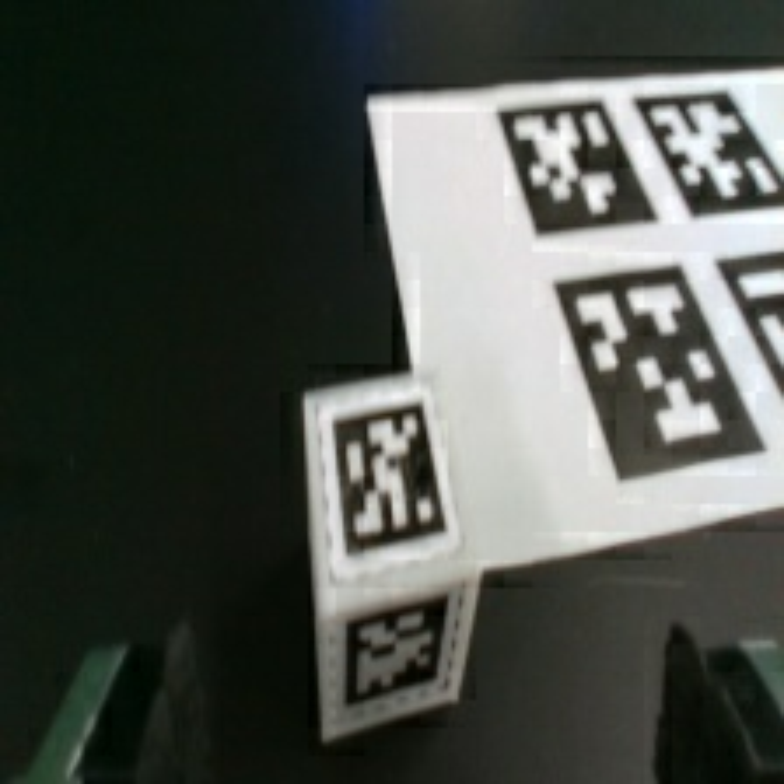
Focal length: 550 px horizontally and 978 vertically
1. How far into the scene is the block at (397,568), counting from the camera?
10.2 cm.
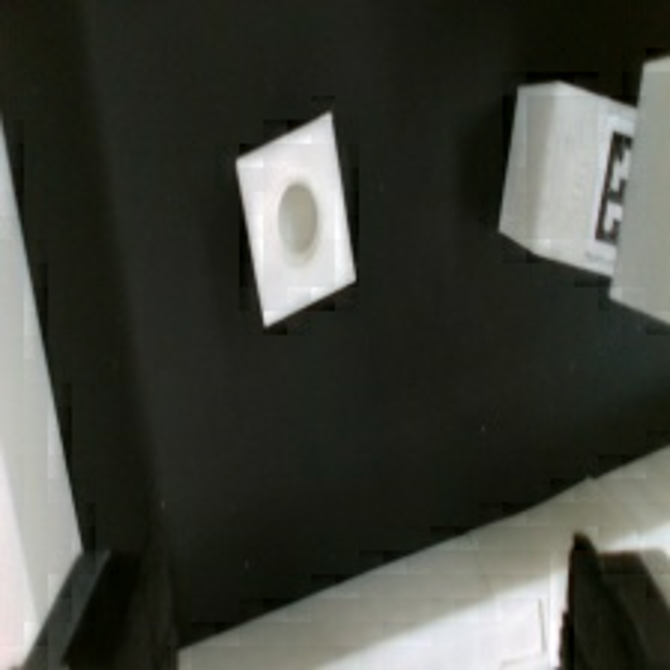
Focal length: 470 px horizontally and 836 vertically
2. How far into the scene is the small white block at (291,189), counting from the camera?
15.7 cm.
